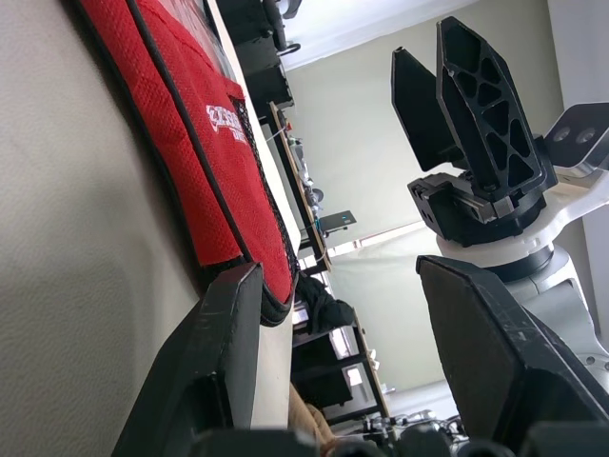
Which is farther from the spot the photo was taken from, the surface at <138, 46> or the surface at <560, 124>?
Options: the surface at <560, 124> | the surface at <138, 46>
the surface at <560, 124>
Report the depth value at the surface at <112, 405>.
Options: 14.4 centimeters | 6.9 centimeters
6.9 centimeters
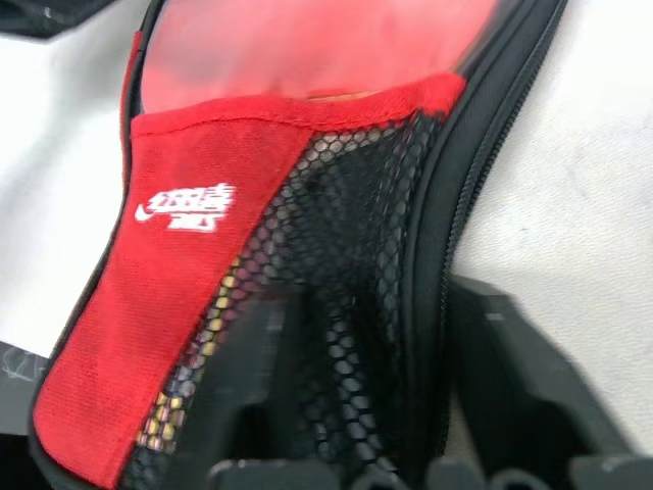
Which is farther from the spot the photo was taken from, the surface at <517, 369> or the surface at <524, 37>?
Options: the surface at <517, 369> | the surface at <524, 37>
the surface at <524, 37>
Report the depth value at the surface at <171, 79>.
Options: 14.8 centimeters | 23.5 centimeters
14.8 centimeters
